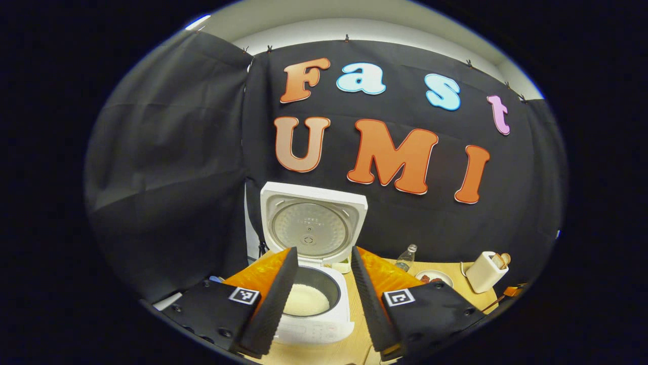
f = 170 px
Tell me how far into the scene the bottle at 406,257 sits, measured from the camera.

approx. 438 mm

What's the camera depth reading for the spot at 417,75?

approx. 474 mm

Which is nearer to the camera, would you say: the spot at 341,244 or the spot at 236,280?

the spot at 236,280

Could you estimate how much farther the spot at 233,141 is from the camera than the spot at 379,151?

approx. 178 mm

